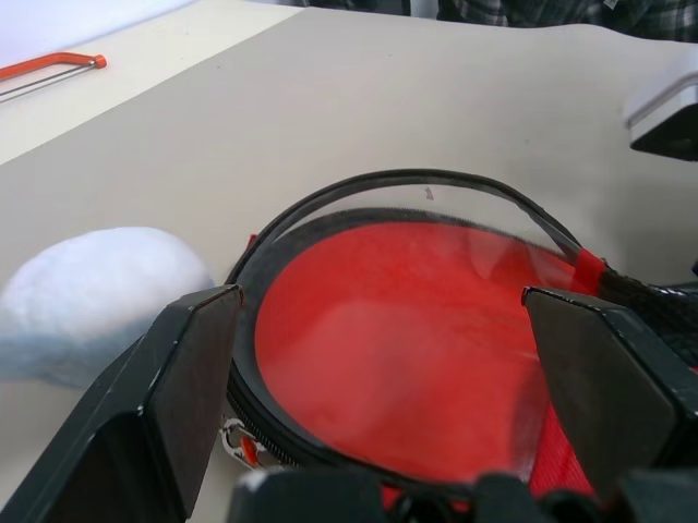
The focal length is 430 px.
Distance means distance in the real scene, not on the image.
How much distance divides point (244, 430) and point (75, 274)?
0.246ft

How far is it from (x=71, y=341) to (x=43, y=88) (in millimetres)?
507

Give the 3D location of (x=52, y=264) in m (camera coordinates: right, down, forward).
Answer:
(-0.096, 0.000, 0.138)

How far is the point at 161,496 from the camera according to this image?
0.207 feet

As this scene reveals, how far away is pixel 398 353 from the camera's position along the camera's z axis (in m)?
0.171

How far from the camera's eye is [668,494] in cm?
5.0

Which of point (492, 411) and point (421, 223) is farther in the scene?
point (421, 223)

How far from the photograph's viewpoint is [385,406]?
154 mm

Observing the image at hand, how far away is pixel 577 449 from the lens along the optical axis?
0.261 feet

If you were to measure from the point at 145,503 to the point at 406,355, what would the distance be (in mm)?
120

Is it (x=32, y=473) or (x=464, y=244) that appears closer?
(x=32, y=473)

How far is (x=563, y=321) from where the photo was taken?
0.085 meters

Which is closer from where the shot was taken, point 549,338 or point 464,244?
point 549,338

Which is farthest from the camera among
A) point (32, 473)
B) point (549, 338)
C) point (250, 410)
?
point (250, 410)

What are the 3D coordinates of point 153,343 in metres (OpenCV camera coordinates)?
(-0.031, 0.013, 0.067)

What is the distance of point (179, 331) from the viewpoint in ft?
0.228

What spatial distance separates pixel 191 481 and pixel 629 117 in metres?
0.225

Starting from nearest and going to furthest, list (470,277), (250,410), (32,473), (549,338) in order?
(32,473), (549,338), (250,410), (470,277)

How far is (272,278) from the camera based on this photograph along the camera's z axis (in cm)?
19.5

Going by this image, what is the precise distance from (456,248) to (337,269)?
5.8cm

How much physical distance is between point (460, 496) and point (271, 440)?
90mm

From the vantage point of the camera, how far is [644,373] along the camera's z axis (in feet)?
0.206

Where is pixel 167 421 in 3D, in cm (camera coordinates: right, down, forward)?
(-2.7, 2.3, 6.2)
